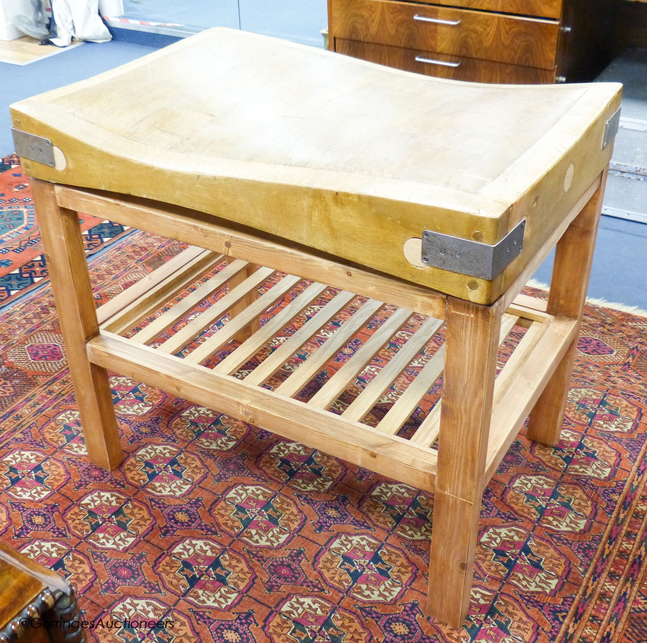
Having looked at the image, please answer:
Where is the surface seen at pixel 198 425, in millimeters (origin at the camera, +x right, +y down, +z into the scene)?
(-279, 232, 1711)

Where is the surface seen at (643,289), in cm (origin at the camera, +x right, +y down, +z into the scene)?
(91, -9, 217)

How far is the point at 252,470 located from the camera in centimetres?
158

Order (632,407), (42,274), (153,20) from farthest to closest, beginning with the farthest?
(153,20), (42,274), (632,407)

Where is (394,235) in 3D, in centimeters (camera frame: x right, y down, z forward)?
(9, -11, 97)

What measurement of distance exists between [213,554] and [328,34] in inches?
82.6

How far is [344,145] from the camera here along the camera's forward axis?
3.64ft

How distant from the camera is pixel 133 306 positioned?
1564mm

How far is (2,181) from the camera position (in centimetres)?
279

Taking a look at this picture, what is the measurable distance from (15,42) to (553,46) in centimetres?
318

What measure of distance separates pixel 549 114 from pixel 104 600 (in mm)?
1082

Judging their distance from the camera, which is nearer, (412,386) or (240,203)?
(240,203)

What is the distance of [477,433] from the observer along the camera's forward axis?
106cm

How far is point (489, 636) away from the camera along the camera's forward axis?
4.11ft

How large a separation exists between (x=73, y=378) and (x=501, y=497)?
87 cm

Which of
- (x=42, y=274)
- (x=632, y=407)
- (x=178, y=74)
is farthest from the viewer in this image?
(x=42, y=274)

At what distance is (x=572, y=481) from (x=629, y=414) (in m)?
0.27

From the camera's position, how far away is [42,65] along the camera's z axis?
3936 millimetres

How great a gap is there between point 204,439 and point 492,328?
0.87 meters

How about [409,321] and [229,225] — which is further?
[409,321]

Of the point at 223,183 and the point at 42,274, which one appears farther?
the point at 42,274

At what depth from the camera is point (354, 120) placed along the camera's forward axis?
1.20 meters

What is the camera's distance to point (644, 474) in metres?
1.57
